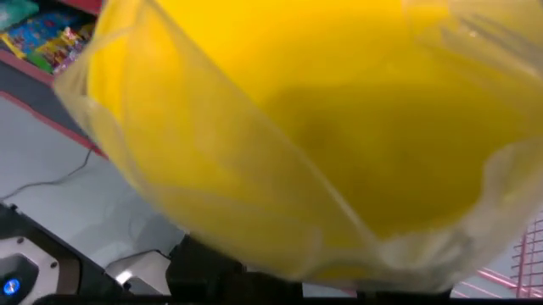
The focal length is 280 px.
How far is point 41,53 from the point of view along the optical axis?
0.91m

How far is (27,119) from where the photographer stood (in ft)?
4.56

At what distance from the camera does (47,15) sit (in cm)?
98.4

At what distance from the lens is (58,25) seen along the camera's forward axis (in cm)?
96.9

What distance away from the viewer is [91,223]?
1.16 meters

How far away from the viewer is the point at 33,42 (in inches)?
36.95
